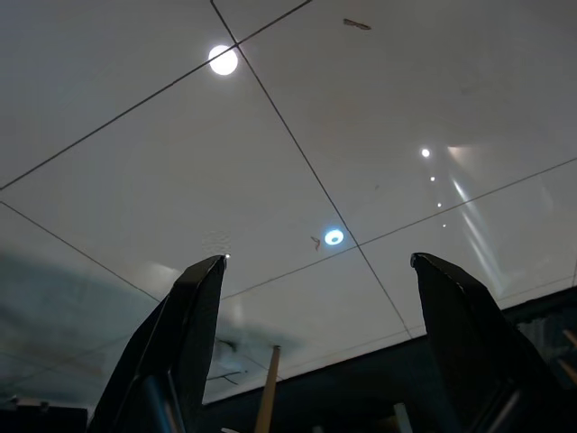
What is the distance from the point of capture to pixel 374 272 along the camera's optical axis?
1020 mm

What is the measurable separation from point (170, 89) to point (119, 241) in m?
0.394

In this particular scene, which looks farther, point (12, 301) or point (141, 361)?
point (12, 301)

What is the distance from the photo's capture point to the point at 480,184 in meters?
0.861

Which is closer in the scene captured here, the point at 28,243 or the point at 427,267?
the point at 427,267

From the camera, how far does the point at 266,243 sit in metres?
0.894

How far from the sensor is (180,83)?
0.638 m

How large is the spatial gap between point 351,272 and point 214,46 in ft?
2.188

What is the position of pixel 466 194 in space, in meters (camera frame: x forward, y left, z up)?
(0.874, -0.426, 0.041)

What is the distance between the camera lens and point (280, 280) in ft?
3.256

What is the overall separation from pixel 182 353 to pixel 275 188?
0.733 meters

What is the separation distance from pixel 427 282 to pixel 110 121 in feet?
2.317

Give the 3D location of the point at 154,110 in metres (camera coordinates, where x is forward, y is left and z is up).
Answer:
(0.665, 0.247, 0.185)

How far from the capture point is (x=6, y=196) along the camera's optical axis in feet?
2.457

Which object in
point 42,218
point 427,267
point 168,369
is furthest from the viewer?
point 42,218

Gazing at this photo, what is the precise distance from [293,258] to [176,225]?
0.303 meters

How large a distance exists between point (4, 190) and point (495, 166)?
1061mm

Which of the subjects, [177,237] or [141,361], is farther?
[177,237]

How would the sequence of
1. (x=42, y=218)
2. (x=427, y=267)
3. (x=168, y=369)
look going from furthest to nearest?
(x=42, y=218) > (x=427, y=267) > (x=168, y=369)

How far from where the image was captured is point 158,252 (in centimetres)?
87.6

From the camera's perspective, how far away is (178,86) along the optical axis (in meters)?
0.641

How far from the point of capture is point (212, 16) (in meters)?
0.574

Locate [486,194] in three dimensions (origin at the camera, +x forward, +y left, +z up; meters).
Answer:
(0.885, -0.480, 0.041)
